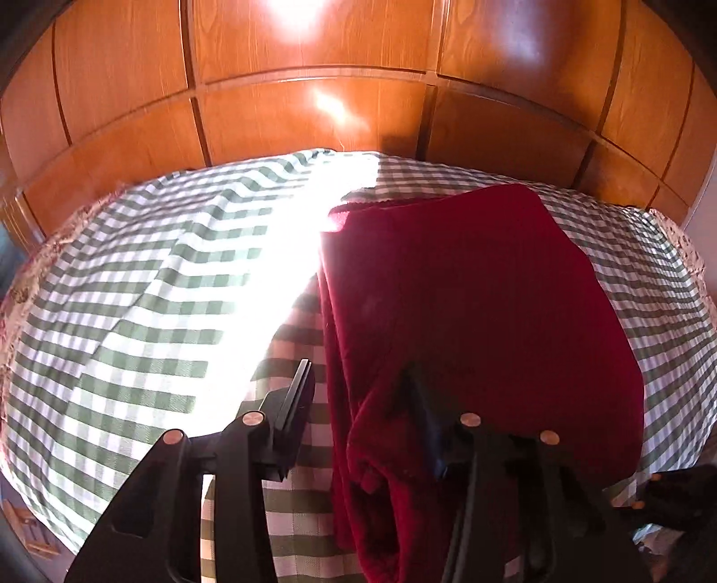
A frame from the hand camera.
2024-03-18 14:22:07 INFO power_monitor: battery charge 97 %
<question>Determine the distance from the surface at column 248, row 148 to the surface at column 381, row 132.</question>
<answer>approximately 24 cm</answer>
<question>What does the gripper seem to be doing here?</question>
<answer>It seems to be handling or folding a piece of fabric.</answer>
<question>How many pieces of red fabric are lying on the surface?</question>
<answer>There is one piece of red fabric.</answer>
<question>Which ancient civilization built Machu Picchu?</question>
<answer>Machu Picchu was built by the Inca in the fifteenth century.</answer>
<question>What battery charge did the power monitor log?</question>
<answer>It logged a battery charge of 97 %.</answer>
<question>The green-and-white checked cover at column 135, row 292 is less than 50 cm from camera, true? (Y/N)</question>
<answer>Y</answer>
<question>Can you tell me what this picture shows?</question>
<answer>A dark gripper is reaching toward a piece of deep red fabric lying on a checked cloth, with glossy wooden panels behind it.</answer>
